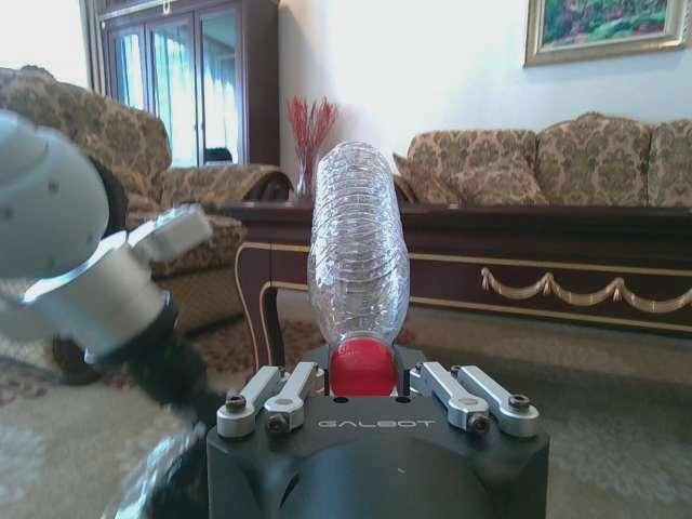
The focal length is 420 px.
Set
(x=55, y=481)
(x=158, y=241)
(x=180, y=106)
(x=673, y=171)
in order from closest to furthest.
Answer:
(x=158, y=241) → (x=55, y=481) → (x=673, y=171) → (x=180, y=106)

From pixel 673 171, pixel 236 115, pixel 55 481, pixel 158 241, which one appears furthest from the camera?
pixel 236 115

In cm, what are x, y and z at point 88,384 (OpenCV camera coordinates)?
(-70.3, 34.1, 116.9)

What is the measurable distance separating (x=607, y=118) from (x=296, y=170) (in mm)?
2075

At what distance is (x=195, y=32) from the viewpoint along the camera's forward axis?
3.097 m

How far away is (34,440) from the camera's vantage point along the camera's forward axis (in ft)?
2.926

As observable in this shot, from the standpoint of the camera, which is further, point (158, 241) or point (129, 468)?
point (129, 468)

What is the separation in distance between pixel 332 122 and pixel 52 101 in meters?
1.872

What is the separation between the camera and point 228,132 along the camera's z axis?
10.431 feet

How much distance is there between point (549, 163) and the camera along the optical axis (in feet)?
7.544

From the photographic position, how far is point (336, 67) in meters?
3.094

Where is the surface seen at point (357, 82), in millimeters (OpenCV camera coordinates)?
(120, -1292, 3037)

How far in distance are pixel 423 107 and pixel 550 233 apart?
2.343 metres

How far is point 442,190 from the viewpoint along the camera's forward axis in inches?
86.28

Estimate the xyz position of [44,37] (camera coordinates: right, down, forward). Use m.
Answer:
(-2.267, -1.726, 3.223)

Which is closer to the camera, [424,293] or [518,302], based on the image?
[518,302]

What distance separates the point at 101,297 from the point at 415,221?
2.136 feet

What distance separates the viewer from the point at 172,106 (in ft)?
11.010

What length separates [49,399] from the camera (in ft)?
3.533

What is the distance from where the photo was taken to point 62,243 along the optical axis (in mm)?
250

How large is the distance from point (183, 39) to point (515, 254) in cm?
329.8

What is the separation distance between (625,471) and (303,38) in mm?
3274
